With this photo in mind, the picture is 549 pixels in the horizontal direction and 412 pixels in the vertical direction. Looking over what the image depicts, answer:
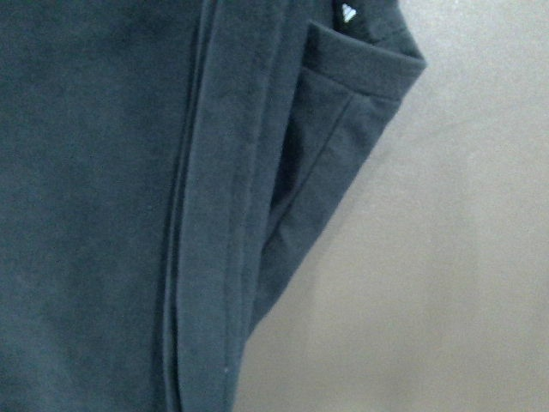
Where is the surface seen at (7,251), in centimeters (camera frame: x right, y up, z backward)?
(-9.2, -1.6, -13.6)

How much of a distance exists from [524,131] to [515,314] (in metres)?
0.072

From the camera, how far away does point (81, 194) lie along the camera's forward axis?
140 mm

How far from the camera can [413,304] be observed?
15.3 centimetres

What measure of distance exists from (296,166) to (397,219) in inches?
1.80

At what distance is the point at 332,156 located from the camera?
0.453 ft

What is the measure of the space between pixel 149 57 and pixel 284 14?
1.96 inches

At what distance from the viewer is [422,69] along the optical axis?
0.136 m

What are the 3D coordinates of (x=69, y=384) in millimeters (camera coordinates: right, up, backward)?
(-71, -62, -137)

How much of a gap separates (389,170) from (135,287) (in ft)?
0.337

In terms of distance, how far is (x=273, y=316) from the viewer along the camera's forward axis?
14.9 centimetres

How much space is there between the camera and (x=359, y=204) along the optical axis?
0.151 meters

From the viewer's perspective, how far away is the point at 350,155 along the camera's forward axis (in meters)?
0.138

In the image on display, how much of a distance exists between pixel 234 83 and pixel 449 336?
125mm

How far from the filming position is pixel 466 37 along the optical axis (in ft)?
0.502

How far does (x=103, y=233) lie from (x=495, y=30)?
0.166 meters

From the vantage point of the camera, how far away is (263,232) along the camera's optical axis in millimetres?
139

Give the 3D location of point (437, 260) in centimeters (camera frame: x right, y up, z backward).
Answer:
(6.2, -2.2, -15.4)
